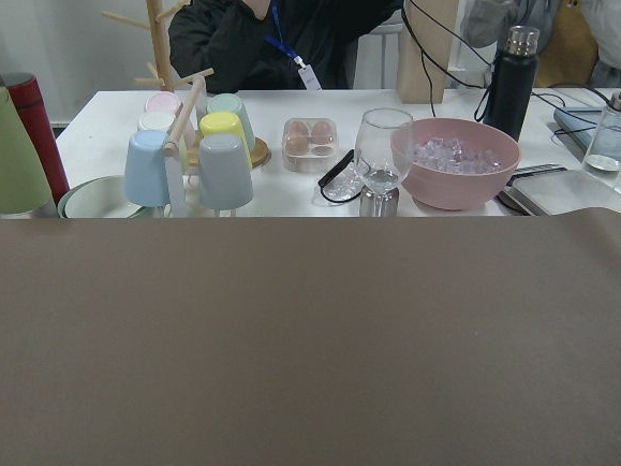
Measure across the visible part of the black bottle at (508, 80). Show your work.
Physical span ≈ 7.3 cm
Opposite edges: (492, 76), (532, 86)
Span in the image = √((532 - 492)² + (86 - 76)²) = 41 px
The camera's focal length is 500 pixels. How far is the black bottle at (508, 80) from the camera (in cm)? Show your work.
Distance from the camera = focal length × physical span / span in the image = 500 × 7.3 / 41 = 89.0 cm
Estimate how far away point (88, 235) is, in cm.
60.9
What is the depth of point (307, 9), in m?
1.36
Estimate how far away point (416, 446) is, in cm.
34.2
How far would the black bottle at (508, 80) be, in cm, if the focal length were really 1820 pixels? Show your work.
Distance from the camera = focal length × physical span / span in the image = 1820 × 7.3 / 41 = 324.0 cm
